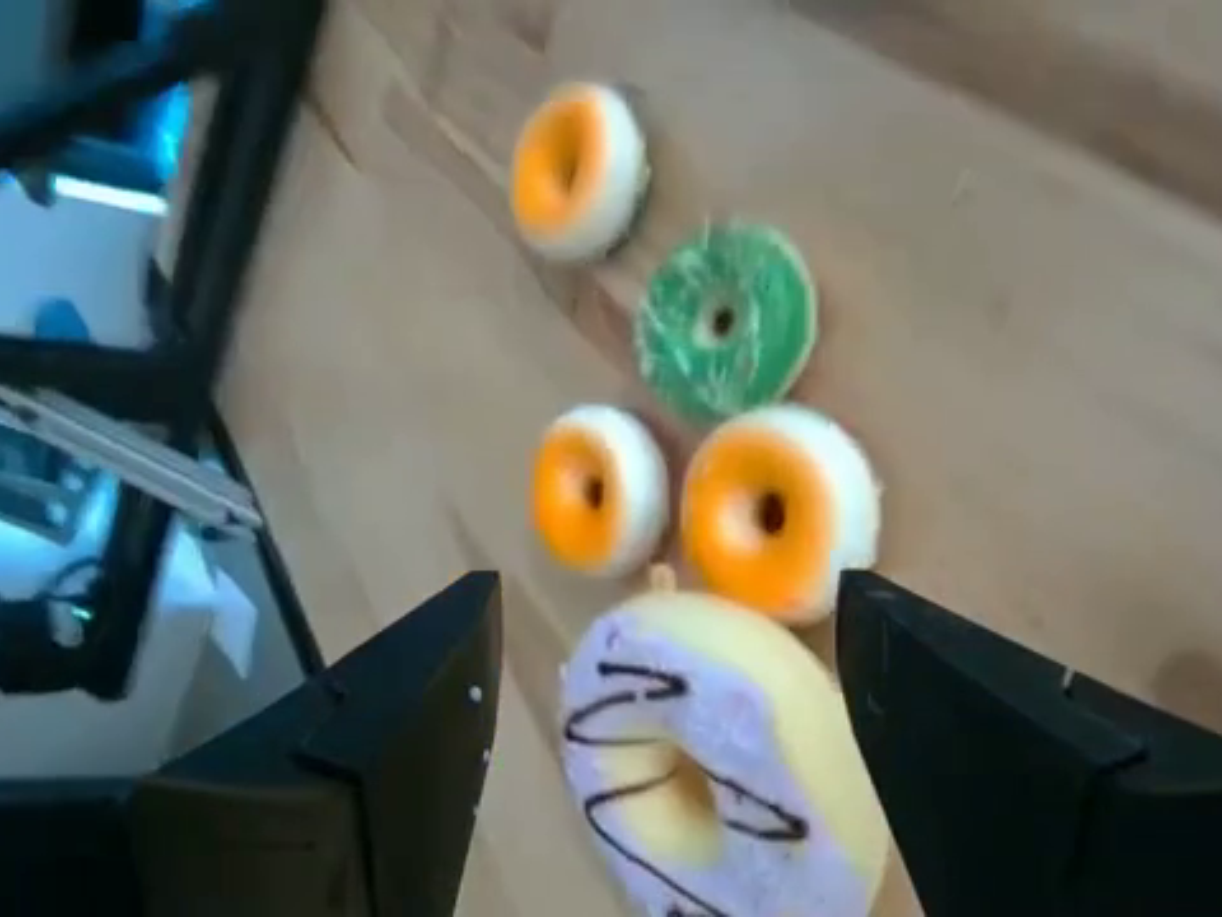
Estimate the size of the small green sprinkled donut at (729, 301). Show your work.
Actual size ~ 4.7 cm
Opposite edges: (726, 222), (726, 416)
Size in the image = 416 - 222 = 194 px
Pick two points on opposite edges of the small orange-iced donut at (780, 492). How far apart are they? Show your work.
Actual size ~ 4.6 cm
Opposite edges: (690, 469), (877, 551)
Size in the image = sqrt((877 - 690)**2 + (551 - 469)**2) = 204 px
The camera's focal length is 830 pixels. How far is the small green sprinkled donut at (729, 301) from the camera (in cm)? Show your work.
Depth = focal length * actual size / size in the image = 830 * 4.7 / 194 = 20.1 cm
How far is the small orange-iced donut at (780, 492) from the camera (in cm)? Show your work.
Depth = focal length * actual size / size in the image = 830 * 4.6 / 204 = 18.7 cm
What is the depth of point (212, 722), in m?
3.032
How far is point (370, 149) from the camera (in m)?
0.368
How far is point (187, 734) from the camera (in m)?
3.225
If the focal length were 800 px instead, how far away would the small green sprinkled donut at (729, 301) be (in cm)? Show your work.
Depth = focal length * actual size / size in the image = 800 * 4.7 / 194 = 19.4 cm
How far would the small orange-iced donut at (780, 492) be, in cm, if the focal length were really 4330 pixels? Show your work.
Depth = focal length * actual size / size in the image = 4330 * 4.6 / 204 = 97.6 cm
